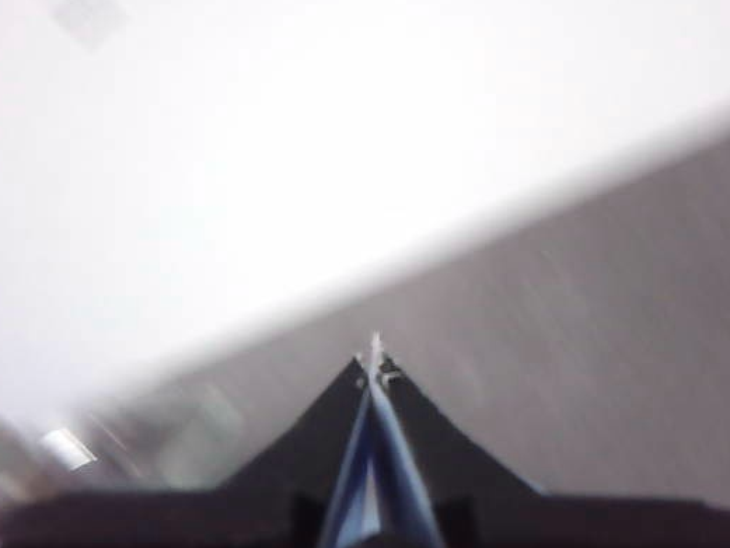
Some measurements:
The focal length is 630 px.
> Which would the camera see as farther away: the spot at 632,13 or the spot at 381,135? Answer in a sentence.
Checking the spot at 632,13 against the spot at 381,135, the farther from the camera turns out to be the spot at 381,135.
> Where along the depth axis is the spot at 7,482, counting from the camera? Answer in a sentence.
The spot at 7,482 lies at roughly 51.6 cm from the camera.
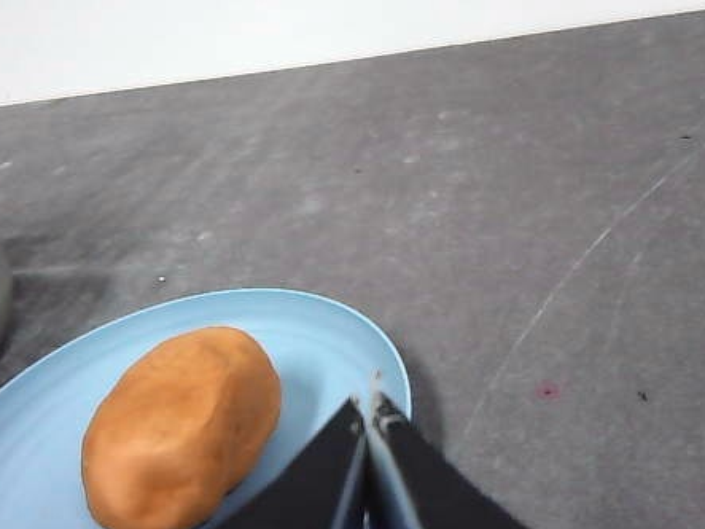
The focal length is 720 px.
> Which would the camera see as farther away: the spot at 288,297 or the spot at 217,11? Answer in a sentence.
Checking the spot at 288,297 against the spot at 217,11, the farther from the camera turns out to be the spot at 217,11.
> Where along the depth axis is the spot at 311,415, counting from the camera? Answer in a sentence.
The spot at 311,415 lies at roughly 31.3 cm from the camera.
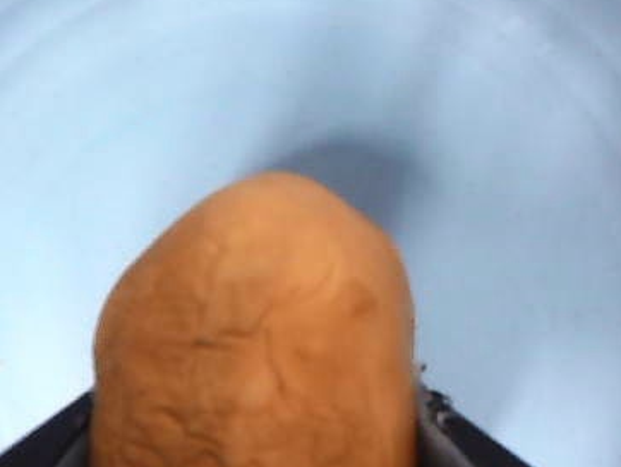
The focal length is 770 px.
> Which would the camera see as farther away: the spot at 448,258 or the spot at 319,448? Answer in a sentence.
Checking the spot at 448,258 against the spot at 319,448, the farther from the camera turns out to be the spot at 448,258.
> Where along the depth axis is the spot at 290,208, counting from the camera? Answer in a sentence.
The spot at 290,208 lies at roughly 10.5 cm from the camera.
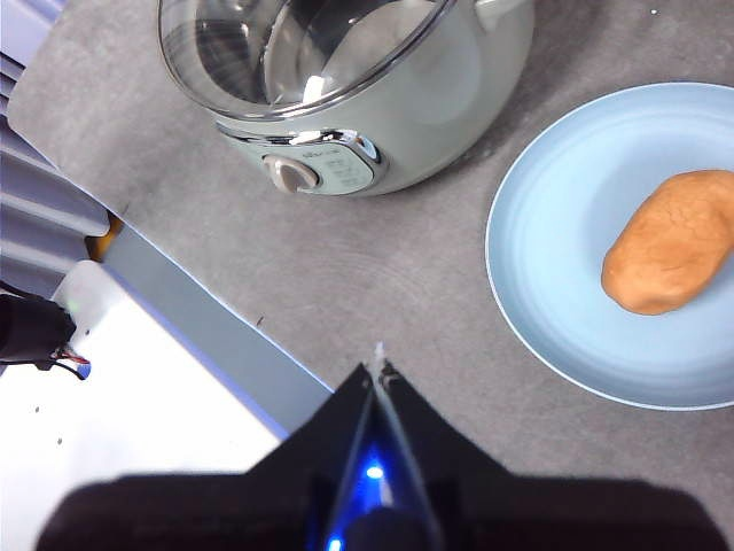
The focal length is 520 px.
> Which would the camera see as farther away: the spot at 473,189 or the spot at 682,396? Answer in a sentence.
Checking the spot at 473,189 against the spot at 682,396, the farther from the camera turns out to be the spot at 473,189.
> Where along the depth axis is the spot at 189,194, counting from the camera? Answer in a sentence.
The spot at 189,194 lies at roughly 50.5 cm from the camera.
